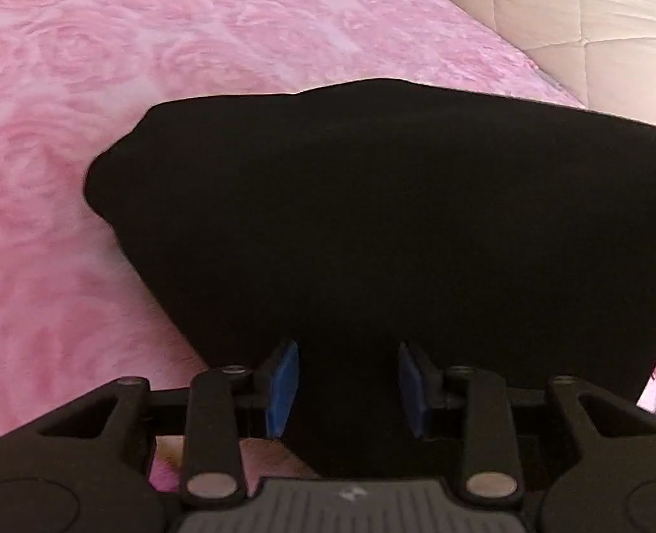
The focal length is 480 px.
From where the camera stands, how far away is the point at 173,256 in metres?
0.194

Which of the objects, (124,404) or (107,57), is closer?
(124,404)

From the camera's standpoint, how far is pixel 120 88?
311 millimetres

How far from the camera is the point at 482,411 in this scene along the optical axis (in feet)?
0.273

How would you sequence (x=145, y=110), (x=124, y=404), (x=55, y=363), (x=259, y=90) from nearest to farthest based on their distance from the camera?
(x=124, y=404) < (x=55, y=363) < (x=145, y=110) < (x=259, y=90)

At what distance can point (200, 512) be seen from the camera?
5.9 cm

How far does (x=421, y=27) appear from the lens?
24.98 inches

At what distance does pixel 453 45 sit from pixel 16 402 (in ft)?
2.233

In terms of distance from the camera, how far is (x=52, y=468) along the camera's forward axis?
2.42 inches

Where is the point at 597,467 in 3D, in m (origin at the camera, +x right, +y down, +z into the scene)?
(0.041, 0.032, 0.061)

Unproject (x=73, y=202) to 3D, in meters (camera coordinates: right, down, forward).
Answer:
(-0.140, -0.033, 0.235)

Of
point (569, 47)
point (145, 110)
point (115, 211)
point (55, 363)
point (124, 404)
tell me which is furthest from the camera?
point (569, 47)

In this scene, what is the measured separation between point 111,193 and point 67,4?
28.1 cm

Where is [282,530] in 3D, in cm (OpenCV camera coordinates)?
(-0.6, 3.5, 5.6)

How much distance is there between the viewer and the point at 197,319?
188mm

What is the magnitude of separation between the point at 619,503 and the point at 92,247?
238 millimetres

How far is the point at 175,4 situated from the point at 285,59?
13.2 cm

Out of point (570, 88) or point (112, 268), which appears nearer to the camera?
point (112, 268)

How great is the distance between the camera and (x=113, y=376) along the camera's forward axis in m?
0.187

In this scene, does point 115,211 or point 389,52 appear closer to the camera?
point 115,211

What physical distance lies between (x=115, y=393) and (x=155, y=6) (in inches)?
17.13

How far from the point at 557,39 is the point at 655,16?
19.3 centimetres

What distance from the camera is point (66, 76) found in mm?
296
